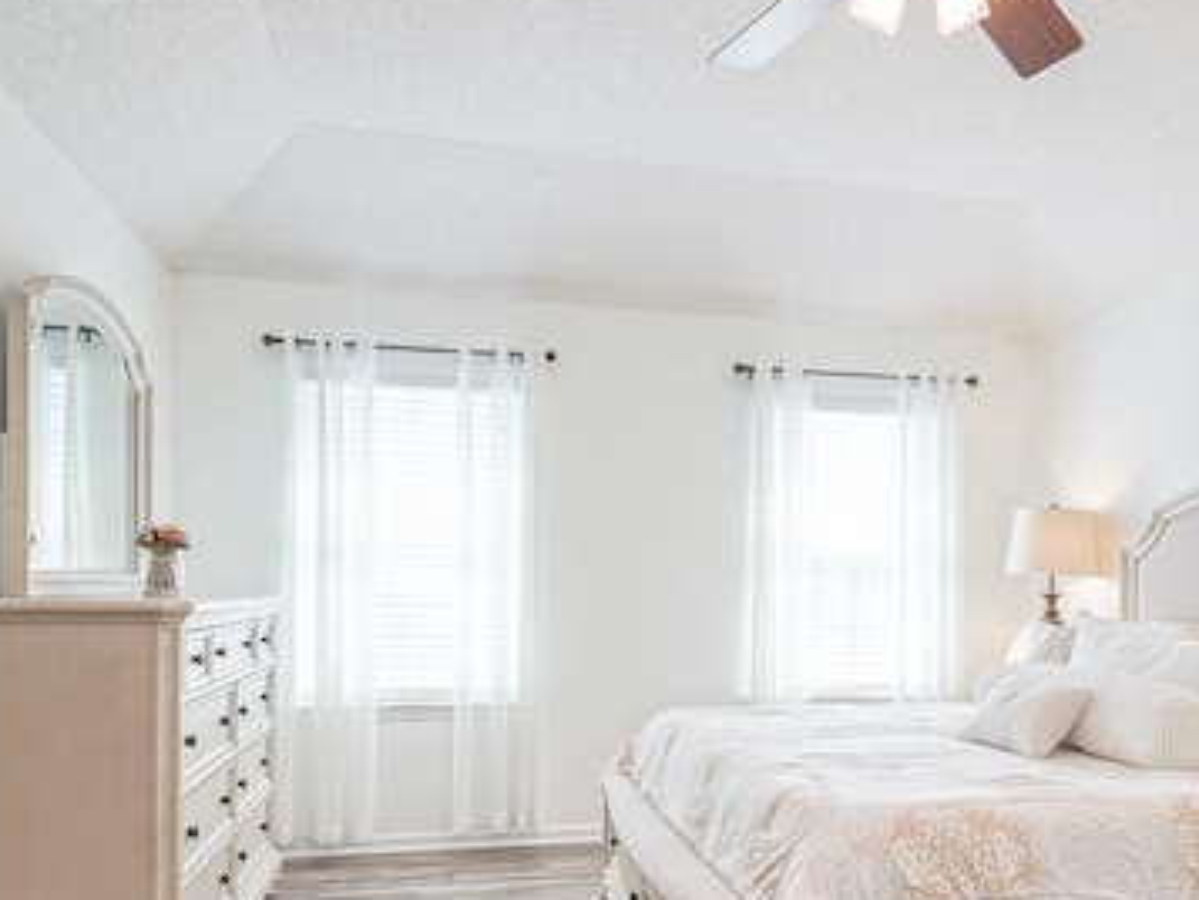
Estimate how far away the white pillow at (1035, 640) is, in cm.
400.0
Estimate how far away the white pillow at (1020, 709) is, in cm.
293.8
